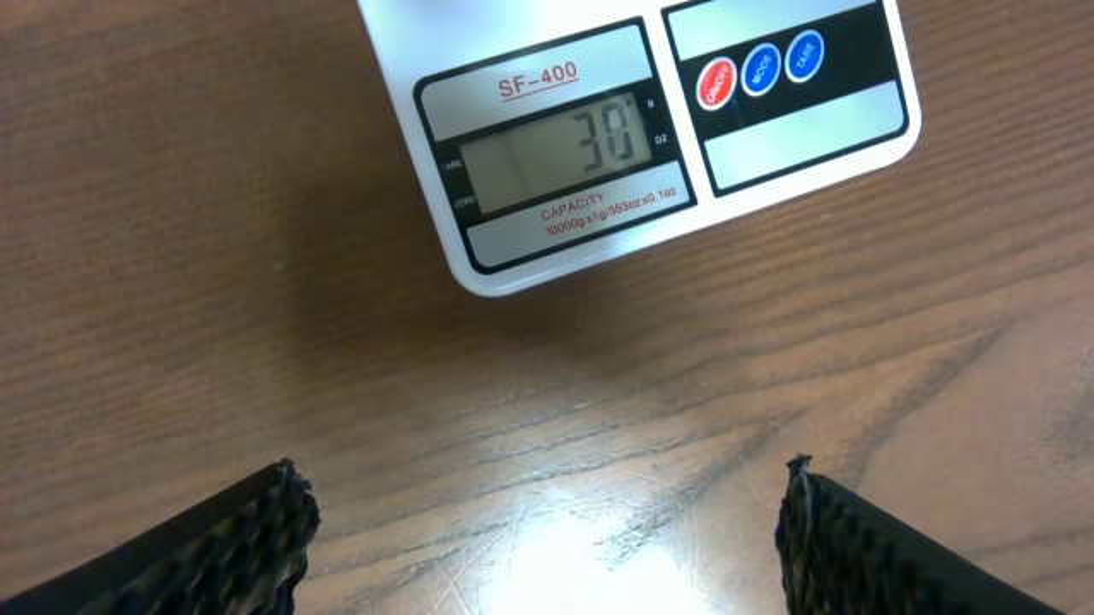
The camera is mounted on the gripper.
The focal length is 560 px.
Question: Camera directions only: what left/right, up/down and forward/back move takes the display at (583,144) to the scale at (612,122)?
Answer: 8 mm right, 7 mm up, 1 mm forward

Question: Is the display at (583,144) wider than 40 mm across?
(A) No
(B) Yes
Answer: A

